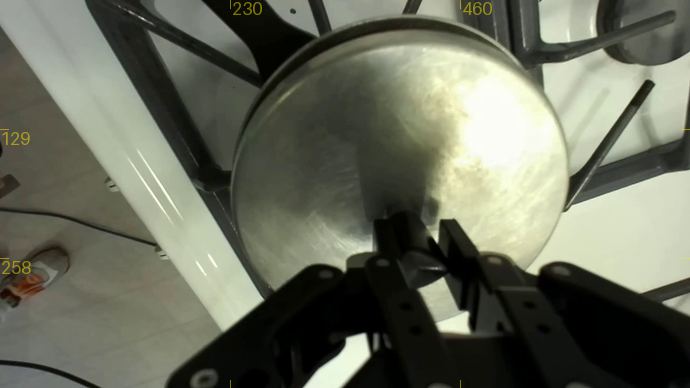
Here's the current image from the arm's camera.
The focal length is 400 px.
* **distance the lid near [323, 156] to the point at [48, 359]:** 192 cm.
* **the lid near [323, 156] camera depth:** 15 cm.
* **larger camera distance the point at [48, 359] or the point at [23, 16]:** The point at [48, 359].
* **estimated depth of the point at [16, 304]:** 128 cm.
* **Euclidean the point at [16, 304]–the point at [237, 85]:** 149 cm.
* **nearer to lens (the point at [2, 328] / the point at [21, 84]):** The point at [21, 84].
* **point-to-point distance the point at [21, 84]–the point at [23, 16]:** 114 cm.
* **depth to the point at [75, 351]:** 154 cm.
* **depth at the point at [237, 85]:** 26 cm.
